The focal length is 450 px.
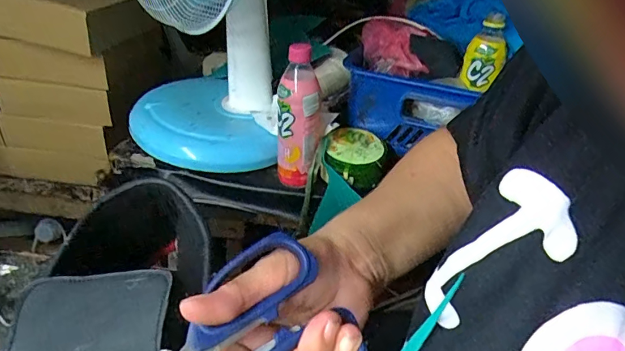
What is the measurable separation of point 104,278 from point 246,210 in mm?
428

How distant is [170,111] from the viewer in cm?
72.7

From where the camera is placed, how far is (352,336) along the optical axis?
22.8 cm

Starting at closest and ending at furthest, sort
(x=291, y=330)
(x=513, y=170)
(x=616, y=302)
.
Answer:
(x=616, y=302) < (x=513, y=170) < (x=291, y=330)

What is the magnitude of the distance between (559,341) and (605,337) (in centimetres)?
2.0

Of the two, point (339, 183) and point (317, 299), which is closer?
point (317, 299)

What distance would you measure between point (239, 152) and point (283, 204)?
10.4 cm

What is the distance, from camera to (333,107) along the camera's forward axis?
83.4 cm

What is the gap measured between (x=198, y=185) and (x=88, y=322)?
445 mm

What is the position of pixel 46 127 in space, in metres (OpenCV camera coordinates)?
(-0.529, -0.095, 0.891)

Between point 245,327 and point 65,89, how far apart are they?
76.8 centimetres

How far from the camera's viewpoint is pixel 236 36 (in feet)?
2.26

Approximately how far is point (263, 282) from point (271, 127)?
48.5cm

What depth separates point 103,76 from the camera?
2.551ft

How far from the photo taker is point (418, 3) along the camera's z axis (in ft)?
2.81

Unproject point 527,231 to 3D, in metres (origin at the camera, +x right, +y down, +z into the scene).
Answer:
(0.100, 0.026, 0.208)

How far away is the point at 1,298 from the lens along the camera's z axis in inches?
13.92

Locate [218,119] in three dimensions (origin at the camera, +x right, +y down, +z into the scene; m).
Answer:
(-0.154, -0.092, 0.737)

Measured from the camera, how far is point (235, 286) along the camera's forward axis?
232 millimetres

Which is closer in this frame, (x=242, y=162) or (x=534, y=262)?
(x=534, y=262)

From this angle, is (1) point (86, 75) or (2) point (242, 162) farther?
(1) point (86, 75)

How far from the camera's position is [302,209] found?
2.241 ft

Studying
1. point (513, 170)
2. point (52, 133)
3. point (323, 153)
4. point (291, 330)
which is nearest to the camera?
point (513, 170)
